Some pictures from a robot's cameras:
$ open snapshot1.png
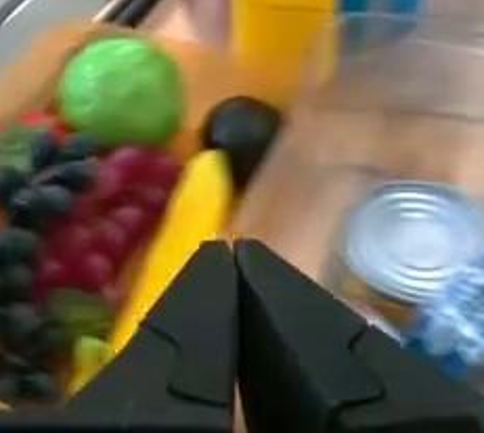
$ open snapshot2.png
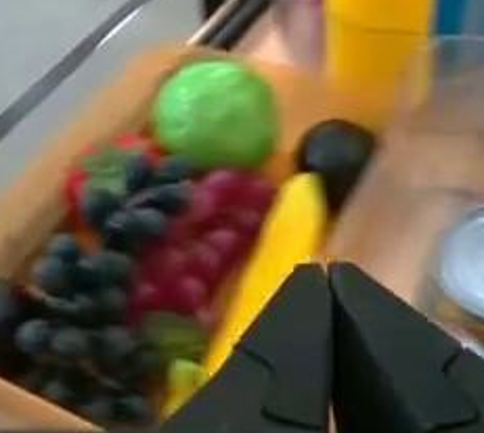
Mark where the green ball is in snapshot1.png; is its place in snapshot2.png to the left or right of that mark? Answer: Right.
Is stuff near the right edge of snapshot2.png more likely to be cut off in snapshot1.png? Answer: No.
